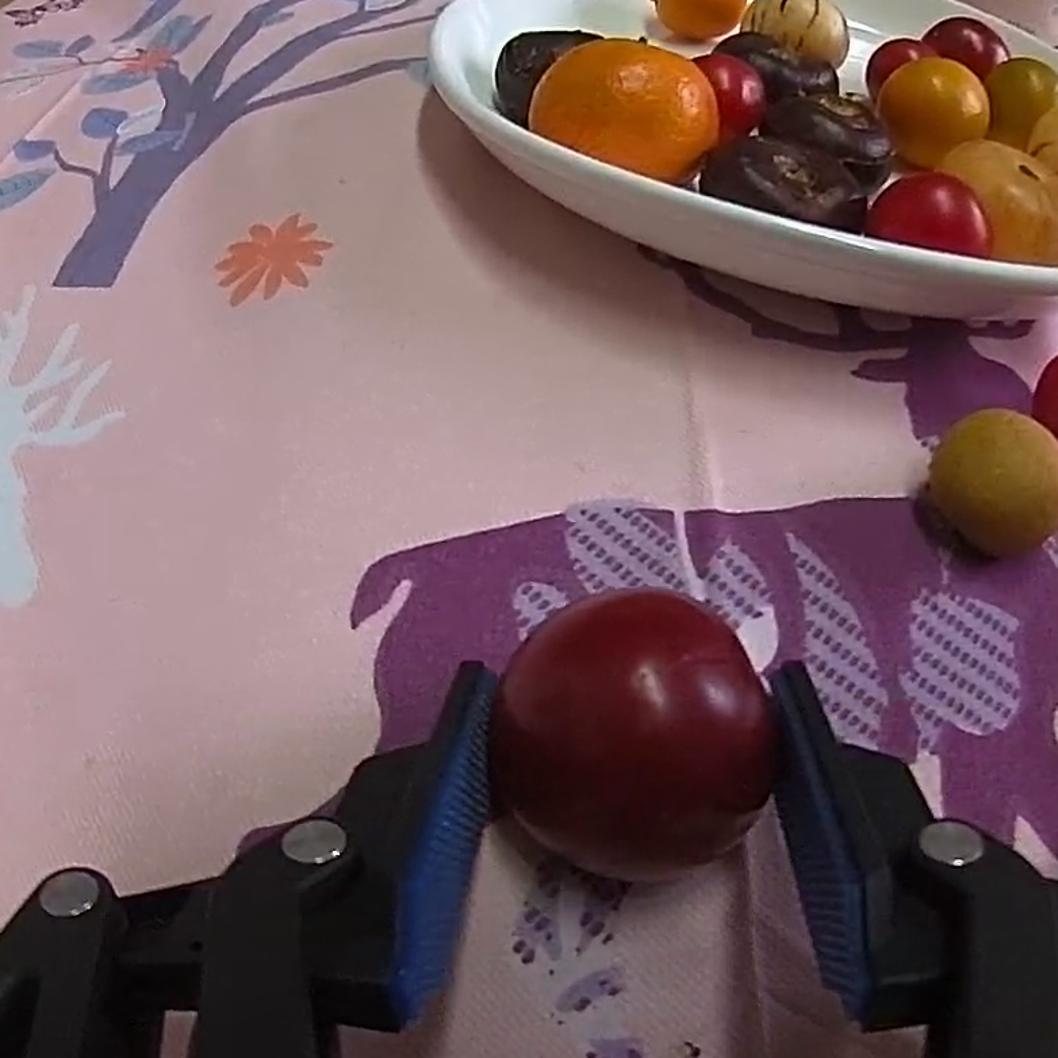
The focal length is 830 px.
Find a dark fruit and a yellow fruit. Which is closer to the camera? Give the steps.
Dark fruit: pixel (629, 716), depth ~ 9.6 cm
Yellow fruit: pixel (997, 472), depth ~ 14.5 cm
Depths: 9.6 < 14.5
Closer: dark fruit
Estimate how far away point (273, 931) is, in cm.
6.3
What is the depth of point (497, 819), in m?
0.119
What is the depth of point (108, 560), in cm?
14.1
